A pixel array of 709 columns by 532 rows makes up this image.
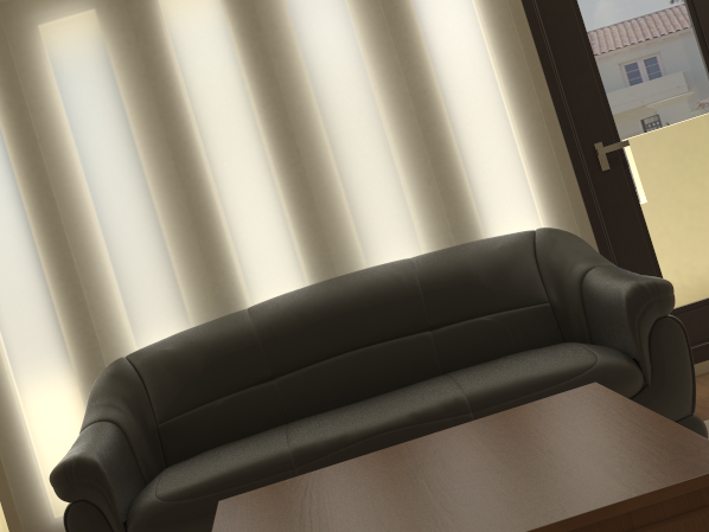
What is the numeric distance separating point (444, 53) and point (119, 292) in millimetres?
1812

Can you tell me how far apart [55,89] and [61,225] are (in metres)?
0.61

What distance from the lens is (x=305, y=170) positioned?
15.4 feet

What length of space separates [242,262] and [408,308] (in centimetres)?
83

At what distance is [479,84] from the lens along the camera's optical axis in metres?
4.75

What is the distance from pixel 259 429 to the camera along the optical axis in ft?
14.1

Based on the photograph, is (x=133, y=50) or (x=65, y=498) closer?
(x=65, y=498)

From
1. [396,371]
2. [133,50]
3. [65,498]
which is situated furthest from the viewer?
[133,50]

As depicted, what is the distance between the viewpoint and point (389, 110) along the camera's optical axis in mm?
4723

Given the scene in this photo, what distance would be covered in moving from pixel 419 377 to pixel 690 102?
6.11 ft

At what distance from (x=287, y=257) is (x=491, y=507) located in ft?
8.14

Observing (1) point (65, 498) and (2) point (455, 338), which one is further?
(2) point (455, 338)

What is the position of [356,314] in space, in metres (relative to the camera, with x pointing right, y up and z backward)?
(0.01, -0.20, -4.34)

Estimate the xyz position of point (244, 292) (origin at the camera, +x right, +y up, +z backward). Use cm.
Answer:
(-49, -12, -471)

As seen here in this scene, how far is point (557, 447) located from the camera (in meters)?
2.68

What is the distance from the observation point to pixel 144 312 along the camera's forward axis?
4683mm

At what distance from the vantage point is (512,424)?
119 inches

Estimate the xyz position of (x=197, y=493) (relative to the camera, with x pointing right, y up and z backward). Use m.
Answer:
(-0.55, -0.79, -3.70)

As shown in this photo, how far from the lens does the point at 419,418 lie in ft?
12.3

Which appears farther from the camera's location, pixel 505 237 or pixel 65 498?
pixel 505 237

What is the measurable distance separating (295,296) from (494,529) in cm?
231

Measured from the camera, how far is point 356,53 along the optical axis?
4700 mm

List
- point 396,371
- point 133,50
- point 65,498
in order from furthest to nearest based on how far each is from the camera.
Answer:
point 133,50, point 396,371, point 65,498
